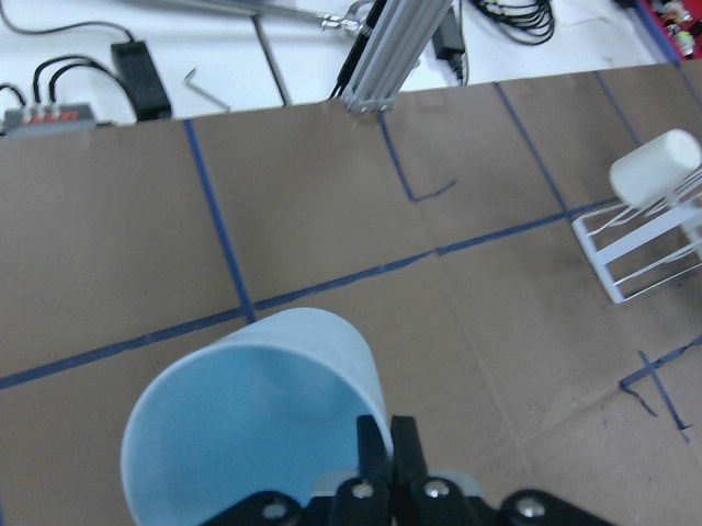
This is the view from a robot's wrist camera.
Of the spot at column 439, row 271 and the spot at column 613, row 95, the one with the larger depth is the spot at column 613, row 95.
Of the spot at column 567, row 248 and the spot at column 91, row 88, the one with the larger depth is the spot at column 567, row 248.
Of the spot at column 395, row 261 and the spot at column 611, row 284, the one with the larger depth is the spot at column 611, row 284.
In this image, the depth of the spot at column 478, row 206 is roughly 69.3 cm.
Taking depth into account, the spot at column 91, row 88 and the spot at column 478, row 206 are 51.5 cm apart.
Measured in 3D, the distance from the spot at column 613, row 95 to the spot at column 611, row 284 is 39.1 cm.
